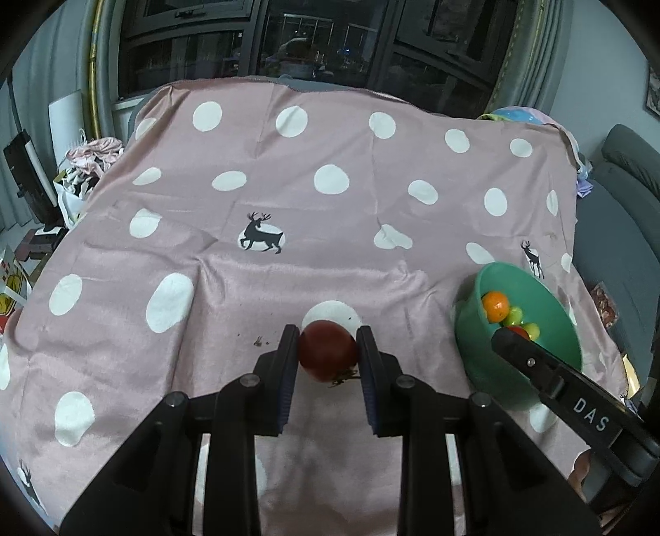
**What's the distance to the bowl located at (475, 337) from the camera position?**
22.5 cm or so.

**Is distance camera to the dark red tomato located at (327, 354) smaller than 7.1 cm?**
no

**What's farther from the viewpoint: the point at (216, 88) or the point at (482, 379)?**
The point at (216, 88).

